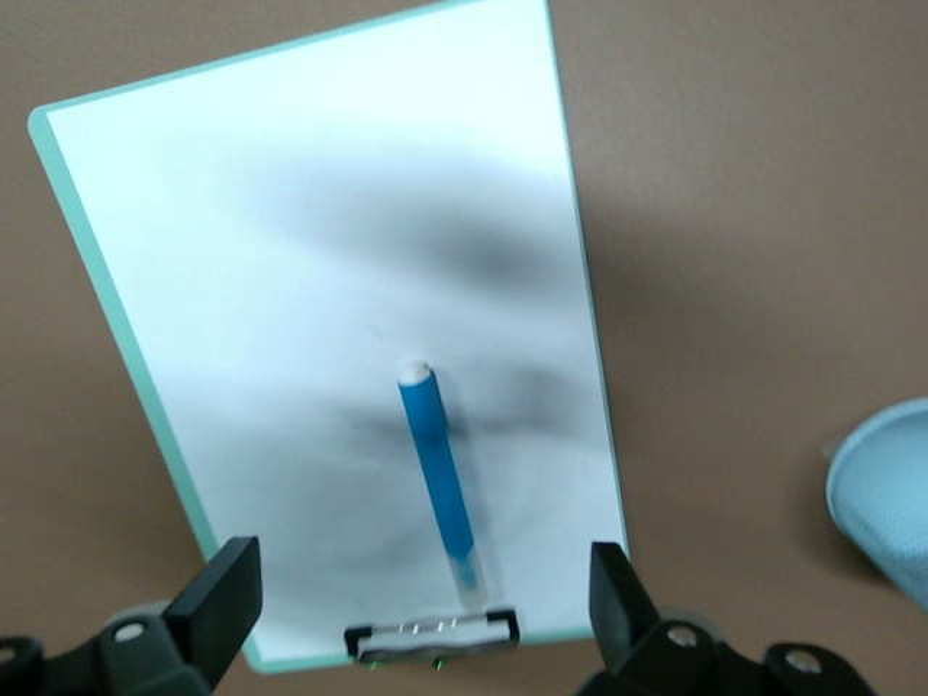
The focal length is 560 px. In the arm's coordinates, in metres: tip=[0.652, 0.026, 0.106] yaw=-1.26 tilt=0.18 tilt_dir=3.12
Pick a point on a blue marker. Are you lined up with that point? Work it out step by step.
Blue marker: at (421, 395)
Spot straight below the gripper: (455, 413)
Error right in the image ≈ -0.015 m
Error up in the image ≈ 0.013 m
Image right, in the arm's axes = (cos(yaw), sin(yaw)) = (cos(-1.26), sin(-1.26)) = (0.306, -0.952)
Image up, in the arm's axes = (-sin(yaw), cos(yaw)) = (0.952, 0.306)
Move = error right × image right + error up × image up = -0.015 × (0.306, -0.952) + 0.013 × (0.952, 0.306) = (0.008, 0.018) m
Goal = tip + move = (0.652, 0.026) + (0.008, 0.018) = (0.660, 0.044) m
Length of the move = √(0.008² + 0.018²) = 0.01970 m
Lined up (within 0.02 m)? 0.01970 < 0.02, so yes
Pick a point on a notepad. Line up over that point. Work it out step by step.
Notepad: at (308, 216)
Spot straight below the gripper: (455, 413)
Error right in the image ≈ -0.062 m
Error up in the image ≈ 0.090 m
Image right, in the arm's axes = (cos(yaw), sin(yaw)) = (cos(-1.26), sin(-1.26)) = (0.306, -0.952)
Image up, in the arm's axes = (-sin(yaw), cos(yaw)) = (0.952, 0.306)
Move = error right × image right + error up × image up = -0.062 × (0.306, -0.952) + 0.090 × (0.952, 0.306) = (0.067, 0.087) m
Goal = tip + move = (0.652, 0.026) + (0.067, 0.087) = (0.719, 0.113) m
Length of the move = √(0.067² + 0.087²) = 0.110 m
Lined up before moving (within 0.02 m)? 0.110 ≥ 0.02, so no
